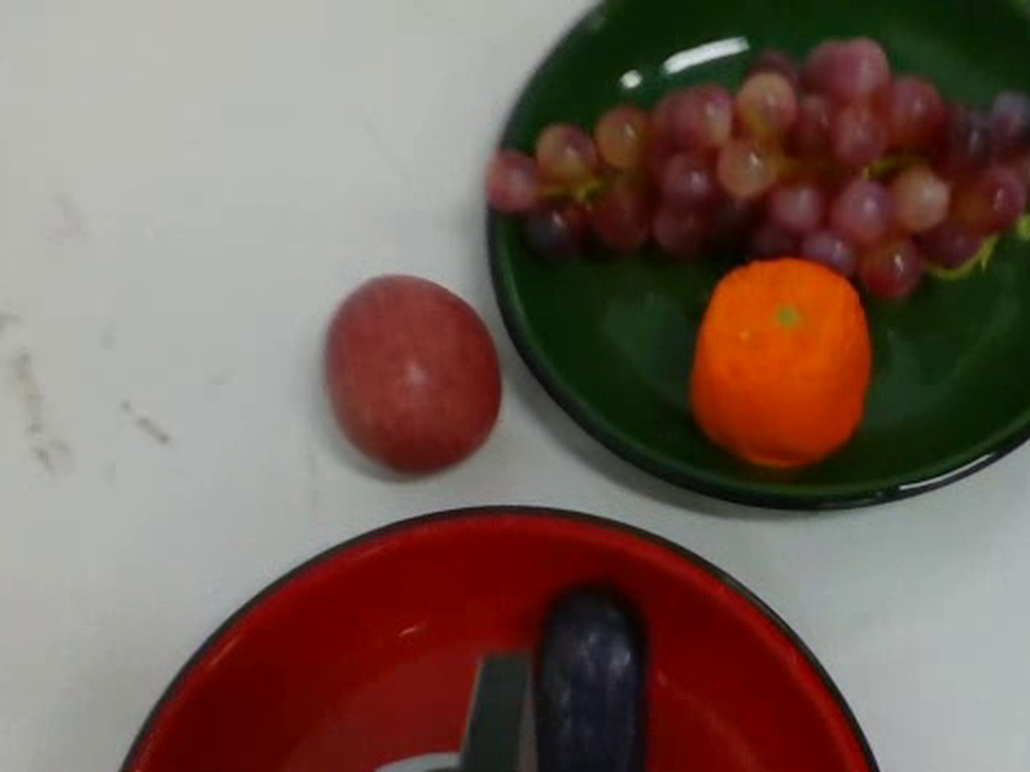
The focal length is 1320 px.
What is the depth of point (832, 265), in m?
0.432
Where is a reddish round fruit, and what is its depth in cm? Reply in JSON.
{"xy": [410, 370], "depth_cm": 41.7}
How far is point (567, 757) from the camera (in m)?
0.387
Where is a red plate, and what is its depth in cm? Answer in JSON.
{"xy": [298, 633], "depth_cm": 42.6}
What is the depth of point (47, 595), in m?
0.465
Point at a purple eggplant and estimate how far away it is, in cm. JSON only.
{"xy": [591, 700], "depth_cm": 39.2}
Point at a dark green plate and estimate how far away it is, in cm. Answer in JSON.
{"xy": [606, 326], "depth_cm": 47.0}
